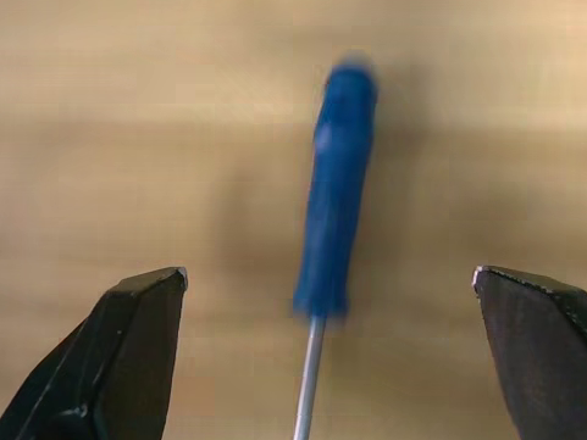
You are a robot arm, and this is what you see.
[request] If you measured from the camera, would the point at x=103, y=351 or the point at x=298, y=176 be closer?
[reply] Between the point at x=103, y=351 and the point at x=298, y=176, the one closer to the camera is the point at x=103, y=351.
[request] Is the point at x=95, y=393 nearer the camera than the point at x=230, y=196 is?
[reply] yep
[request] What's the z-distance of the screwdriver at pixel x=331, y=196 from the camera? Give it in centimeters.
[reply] The depth of the screwdriver at pixel x=331, y=196 is 15.1 centimetres.
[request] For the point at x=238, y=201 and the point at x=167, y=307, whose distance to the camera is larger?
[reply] In this photo, of the point at x=238, y=201 and the point at x=167, y=307, the more distant one is the point at x=238, y=201.
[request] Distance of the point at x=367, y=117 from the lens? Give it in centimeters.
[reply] From the look of it, the point at x=367, y=117 is 15.8 centimetres from the camera.
